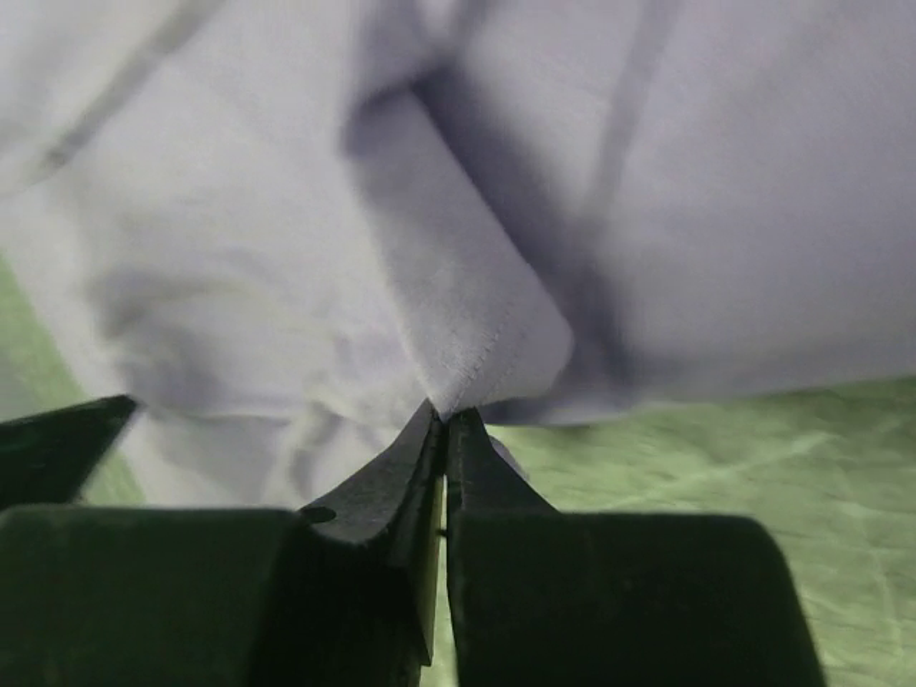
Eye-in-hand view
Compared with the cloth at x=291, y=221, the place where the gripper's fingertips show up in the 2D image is lower.
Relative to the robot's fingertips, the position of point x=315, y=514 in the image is lower.
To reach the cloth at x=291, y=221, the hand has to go left.
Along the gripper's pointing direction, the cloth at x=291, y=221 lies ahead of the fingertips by 3.5 inches.
